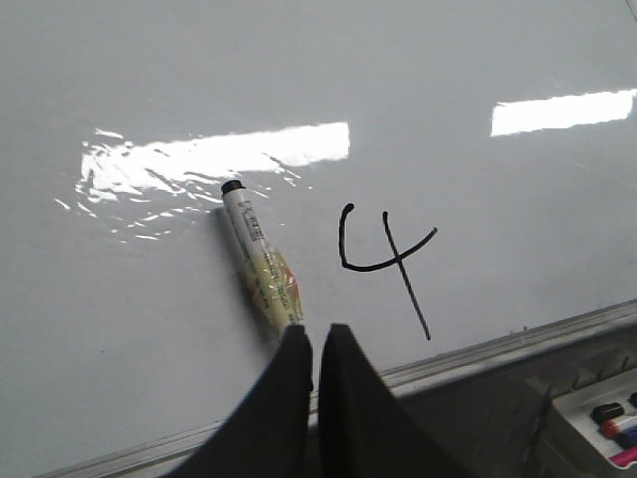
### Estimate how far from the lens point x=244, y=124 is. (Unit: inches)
14.1 inches

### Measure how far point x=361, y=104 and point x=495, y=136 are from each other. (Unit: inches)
5.0 inches

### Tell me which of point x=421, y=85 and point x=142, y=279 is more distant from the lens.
point x=421, y=85

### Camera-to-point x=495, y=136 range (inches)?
17.6 inches

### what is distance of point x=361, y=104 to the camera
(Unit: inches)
15.8 inches

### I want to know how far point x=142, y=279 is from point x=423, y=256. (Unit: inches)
7.6 inches

